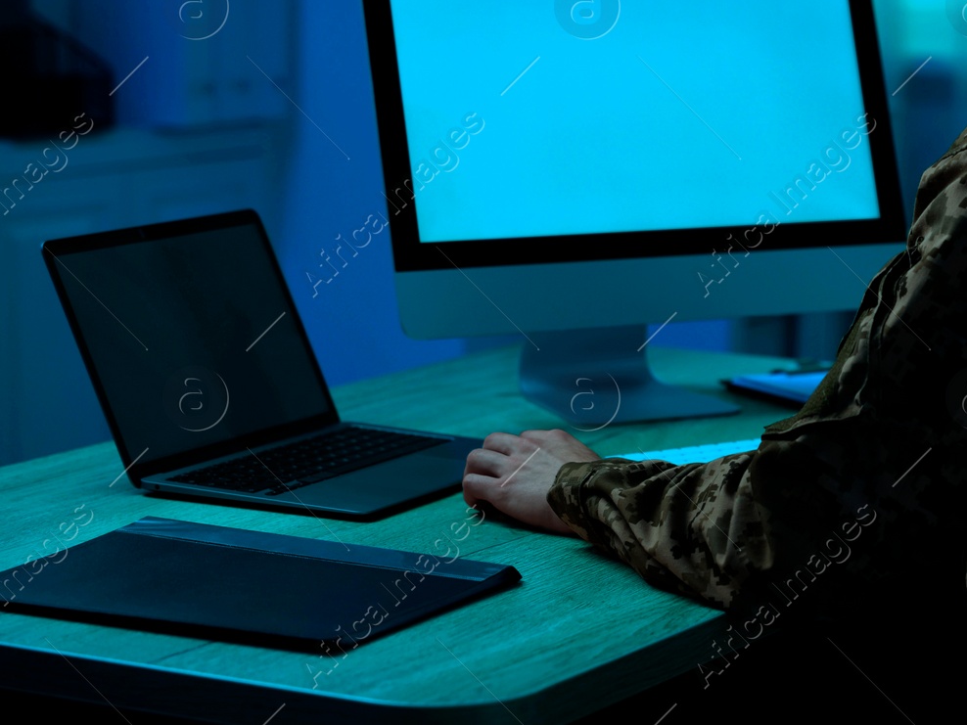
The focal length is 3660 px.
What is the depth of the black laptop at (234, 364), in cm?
330.5
